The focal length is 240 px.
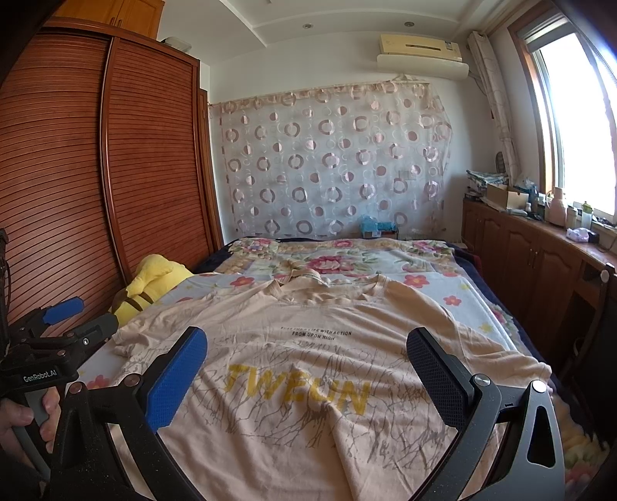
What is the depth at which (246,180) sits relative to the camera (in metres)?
2.131

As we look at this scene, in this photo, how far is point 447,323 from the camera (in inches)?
11.26

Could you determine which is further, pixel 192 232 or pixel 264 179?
pixel 264 179

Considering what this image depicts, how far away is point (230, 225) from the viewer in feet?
7.648

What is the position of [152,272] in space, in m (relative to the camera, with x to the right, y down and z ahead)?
(-0.486, 0.031, 0.635)

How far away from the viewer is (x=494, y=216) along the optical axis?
1.299 m

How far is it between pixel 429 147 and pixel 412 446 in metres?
2.157

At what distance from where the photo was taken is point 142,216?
2.876 feet

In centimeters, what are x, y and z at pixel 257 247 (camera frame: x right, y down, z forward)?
(-30.8, -9.4, 146.6)

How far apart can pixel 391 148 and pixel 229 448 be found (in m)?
2.148

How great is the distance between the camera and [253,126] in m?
1.920

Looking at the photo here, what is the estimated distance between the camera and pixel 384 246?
1.394 meters

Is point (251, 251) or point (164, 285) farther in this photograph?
point (251, 251)

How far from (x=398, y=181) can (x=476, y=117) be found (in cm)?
108.5

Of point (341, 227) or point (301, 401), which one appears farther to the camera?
point (341, 227)

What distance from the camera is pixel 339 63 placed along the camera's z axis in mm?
1574

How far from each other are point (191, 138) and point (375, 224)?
155.8 centimetres
